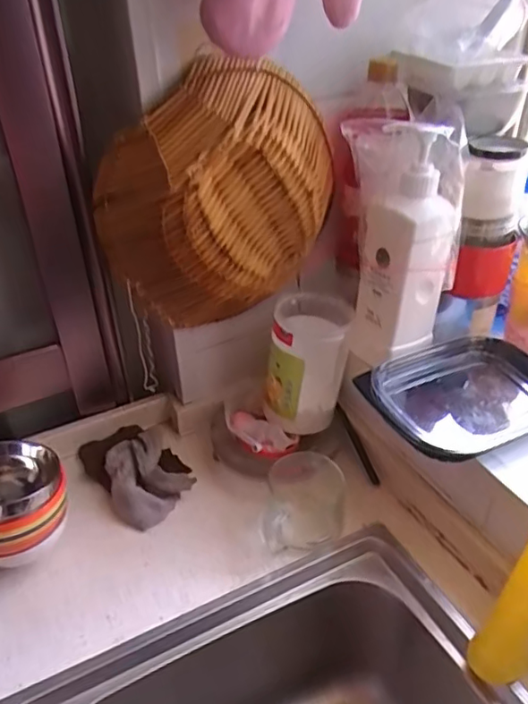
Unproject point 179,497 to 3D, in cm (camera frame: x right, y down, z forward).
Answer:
(-10.8, 18.6, 73.0)

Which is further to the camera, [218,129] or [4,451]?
[4,451]

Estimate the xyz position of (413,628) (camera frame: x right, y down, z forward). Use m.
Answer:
(0.170, 0.314, 0.650)

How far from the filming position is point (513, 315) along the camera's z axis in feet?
2.469

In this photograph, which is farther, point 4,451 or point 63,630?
point 4,451

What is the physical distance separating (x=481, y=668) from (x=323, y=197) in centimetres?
53.6

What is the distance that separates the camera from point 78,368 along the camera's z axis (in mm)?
1020

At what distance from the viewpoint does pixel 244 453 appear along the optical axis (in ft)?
2.540

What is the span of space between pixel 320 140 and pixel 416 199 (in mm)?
149

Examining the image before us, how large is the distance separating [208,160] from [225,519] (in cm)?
42.1

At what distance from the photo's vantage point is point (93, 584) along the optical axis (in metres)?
0.641

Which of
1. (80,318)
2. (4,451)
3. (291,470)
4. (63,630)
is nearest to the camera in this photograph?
(63,630)

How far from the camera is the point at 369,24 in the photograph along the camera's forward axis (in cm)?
81.1

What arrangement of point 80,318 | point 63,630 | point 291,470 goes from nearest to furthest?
1. point 63,630
2. point 291,470
3. point 80,318

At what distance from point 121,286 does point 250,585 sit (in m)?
0.386

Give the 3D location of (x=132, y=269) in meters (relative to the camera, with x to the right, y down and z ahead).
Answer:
(-0.158, -0.099, 0.695)

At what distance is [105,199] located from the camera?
24.85 inches

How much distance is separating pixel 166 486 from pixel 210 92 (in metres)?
0.458

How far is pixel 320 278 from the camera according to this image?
859 mm

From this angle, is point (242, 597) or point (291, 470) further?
point (291, 470)

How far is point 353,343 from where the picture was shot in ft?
2.449

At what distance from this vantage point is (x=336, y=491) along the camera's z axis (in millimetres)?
678

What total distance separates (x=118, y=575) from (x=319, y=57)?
28.00 inches
